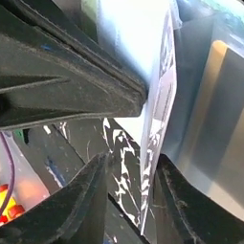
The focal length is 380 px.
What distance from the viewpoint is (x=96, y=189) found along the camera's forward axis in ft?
0.348

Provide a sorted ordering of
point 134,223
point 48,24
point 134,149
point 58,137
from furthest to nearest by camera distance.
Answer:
point 58,137, point 134,223, point 134,149, point 48,24

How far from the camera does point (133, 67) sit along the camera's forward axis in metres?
0.172

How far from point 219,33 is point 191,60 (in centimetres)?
1.5

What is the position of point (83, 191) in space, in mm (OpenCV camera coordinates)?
(-10, 19, 102)

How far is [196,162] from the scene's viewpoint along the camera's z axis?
0.171 metres

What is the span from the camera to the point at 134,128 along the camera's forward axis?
0.195m

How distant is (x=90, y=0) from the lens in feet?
0.625

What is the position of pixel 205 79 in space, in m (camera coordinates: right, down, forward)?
(0.032, -0.016, 0.143)

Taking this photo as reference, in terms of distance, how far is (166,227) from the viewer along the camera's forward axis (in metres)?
0.092

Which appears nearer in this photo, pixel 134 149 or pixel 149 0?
pixel 149 0

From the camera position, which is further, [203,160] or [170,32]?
[203,160]

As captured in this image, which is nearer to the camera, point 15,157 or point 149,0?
point 149,0

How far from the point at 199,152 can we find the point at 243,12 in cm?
6.9

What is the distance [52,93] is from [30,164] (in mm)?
298

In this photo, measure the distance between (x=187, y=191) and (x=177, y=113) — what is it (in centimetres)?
6.2

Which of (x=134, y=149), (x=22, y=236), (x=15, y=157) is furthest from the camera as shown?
(x=15, y=157)

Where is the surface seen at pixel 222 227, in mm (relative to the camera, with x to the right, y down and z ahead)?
(21, 22, 78)

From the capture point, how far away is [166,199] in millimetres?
97

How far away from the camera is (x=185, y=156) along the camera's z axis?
0.177 meters

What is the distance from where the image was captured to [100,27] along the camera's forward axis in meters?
0.180

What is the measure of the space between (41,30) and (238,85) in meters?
0.085

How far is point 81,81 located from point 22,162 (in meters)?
0.366
